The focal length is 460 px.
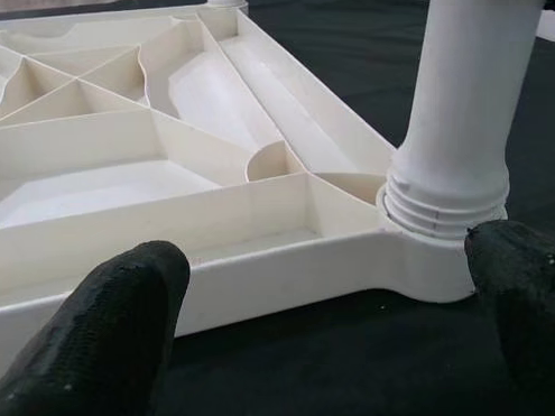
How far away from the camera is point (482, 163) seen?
16.6 cm

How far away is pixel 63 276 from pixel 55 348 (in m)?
0.159

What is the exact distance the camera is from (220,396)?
0.530 feet

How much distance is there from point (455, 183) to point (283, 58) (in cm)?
26.3

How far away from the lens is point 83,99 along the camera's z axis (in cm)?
34.2

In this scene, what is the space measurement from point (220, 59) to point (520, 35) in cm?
32.3

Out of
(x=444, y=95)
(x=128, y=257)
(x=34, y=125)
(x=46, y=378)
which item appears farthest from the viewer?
(x=34, y=125)

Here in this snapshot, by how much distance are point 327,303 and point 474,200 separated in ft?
0.242

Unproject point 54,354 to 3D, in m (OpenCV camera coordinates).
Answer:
(-0.030, 0.020, 0.063)

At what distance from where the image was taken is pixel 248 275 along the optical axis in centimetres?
17.4

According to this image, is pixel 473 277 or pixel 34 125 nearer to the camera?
pixel 473 277

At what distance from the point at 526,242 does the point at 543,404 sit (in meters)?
0.027

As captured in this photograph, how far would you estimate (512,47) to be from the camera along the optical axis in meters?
0.143

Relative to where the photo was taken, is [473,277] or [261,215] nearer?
[473,277]

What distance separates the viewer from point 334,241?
0.177m

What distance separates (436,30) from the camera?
0.495ft

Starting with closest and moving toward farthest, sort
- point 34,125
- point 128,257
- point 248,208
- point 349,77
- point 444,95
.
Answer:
point 128,257, point 444,95, point 248,208, point 34,125, point 349,77

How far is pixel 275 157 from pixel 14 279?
13.3 cm

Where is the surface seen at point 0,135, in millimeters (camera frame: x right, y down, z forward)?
(-166, -44, 279)

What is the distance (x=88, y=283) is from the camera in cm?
7.6

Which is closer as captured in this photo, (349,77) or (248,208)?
(248,208)

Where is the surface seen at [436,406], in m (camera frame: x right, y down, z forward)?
(0.055, 0.069, 0.156)

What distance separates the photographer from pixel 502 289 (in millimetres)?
83
